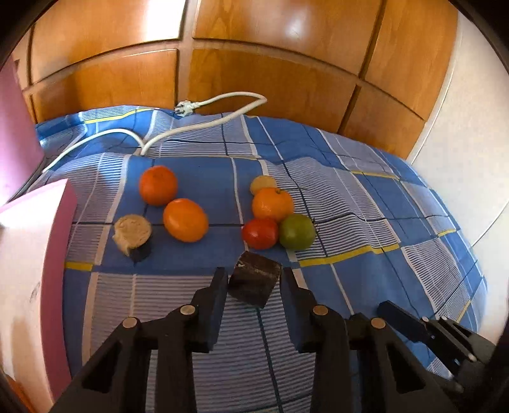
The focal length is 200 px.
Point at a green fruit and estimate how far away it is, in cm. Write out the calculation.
Position in the image: (297, 232)
Opposite edges: (297, 213), (297, 251)
Size in the image = 251 - 213 = 38 px
True size ≈ 3.4 cm
Depth = focal length · true size / size in the image = 200 · 3.4 / 38 = 17.9 cm
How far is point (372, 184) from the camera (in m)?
0.297
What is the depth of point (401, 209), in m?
0.272
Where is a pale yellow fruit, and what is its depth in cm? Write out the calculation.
Position in the image: (263, 184)
Opposite edges: (249, 187), (275, 179)
Size in the image = √((275 - 249)² + (187 - 179)²) = 27 px
True size ≈ 2.9 cm
Depth = focal length · true size / size in the image = 200 · 2.9 / 27 = 21.5 cm
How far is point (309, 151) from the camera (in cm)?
30.0
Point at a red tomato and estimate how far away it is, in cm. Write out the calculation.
Position in the image: (260, 233)
Opposite edges: (241, 234), (278, 233)
Size in the image = √((278 - 241)² + (234 - 233)²) = 37 px
True size ≈ 3.1 cm
Depth = focal length · true size / size in the image = 200 · 3.1 / 37 = 16.8 cm
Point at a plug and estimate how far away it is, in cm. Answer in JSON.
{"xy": [184, 108], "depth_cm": 30.9}
